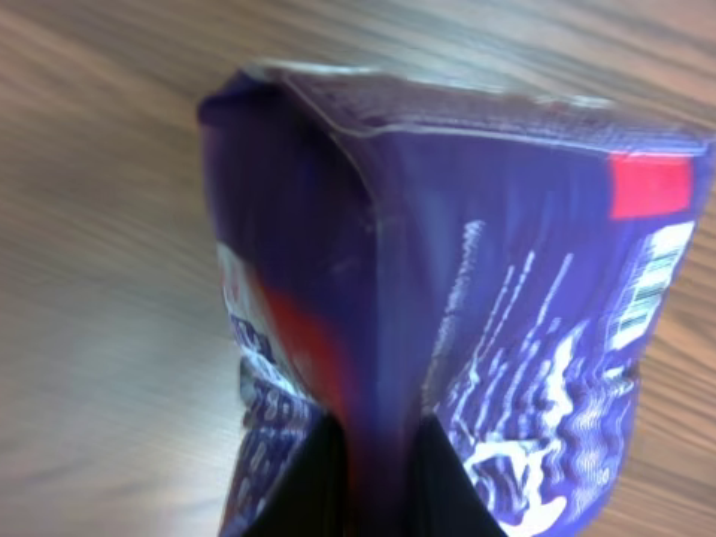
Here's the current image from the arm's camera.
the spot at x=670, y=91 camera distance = 0.166 m
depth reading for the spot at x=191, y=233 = 0.162 m
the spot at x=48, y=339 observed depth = 0.169 m
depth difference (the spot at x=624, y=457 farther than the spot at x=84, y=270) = 0.065 m
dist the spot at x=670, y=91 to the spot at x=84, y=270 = 0.209 m
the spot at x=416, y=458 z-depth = 0.075 m
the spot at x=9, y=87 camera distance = 0.139 m
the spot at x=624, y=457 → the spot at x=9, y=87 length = 0.281 m
